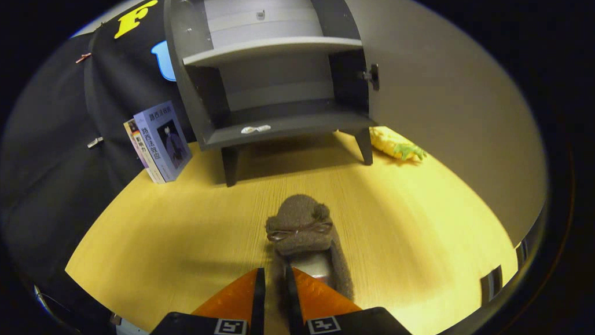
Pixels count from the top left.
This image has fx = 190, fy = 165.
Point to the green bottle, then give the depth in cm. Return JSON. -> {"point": null, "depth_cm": null}
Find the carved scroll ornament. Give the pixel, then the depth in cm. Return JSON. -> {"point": null, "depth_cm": null}
How far off is the point at (265, 77) from the point at (389, 142) (cm)? Return JSON. -> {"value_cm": 40.0}
Need depth of the point at (363, 159) from the camera. [cm] Return JSON. -> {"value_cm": 44.4}
